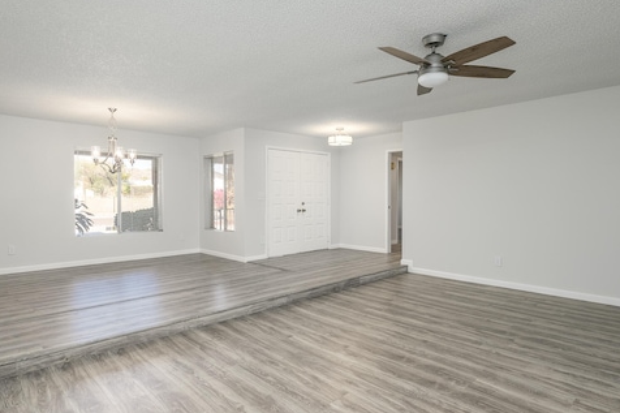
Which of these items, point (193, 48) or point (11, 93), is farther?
point (11, 93)

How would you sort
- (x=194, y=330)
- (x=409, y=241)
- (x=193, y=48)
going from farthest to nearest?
(x=409, y=241) → (x=194, y=330) → (x=193, y=48)

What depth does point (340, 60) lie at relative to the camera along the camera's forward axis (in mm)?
3448

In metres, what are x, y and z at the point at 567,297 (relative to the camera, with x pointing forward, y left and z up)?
(4.86, -3.42, -1.21)

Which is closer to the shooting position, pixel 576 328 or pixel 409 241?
pixel 576 328

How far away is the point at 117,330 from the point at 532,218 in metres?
5.36

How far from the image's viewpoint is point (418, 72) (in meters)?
2.98

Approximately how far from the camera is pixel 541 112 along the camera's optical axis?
5021 mm

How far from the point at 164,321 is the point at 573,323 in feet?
14.2

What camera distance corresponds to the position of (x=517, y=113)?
523 cm

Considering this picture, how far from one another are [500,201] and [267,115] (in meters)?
3.80

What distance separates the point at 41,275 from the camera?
5.55m

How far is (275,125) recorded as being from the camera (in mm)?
6606

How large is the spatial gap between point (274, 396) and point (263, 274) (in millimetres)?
3289

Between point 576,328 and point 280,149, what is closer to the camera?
point 576,328

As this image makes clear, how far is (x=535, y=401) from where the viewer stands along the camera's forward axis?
96.5 inches

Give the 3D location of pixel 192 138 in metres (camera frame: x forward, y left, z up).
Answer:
(7.72, 2.59, 1.48)

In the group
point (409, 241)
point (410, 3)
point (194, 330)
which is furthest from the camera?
point (409, 241)

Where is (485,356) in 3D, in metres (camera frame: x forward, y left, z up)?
(3.14, -1.51, -1.30)

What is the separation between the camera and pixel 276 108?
17.4ft

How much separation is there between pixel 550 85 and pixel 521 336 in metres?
2.96

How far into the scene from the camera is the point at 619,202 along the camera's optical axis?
14.7 feet

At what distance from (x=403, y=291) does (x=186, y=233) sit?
189 inches
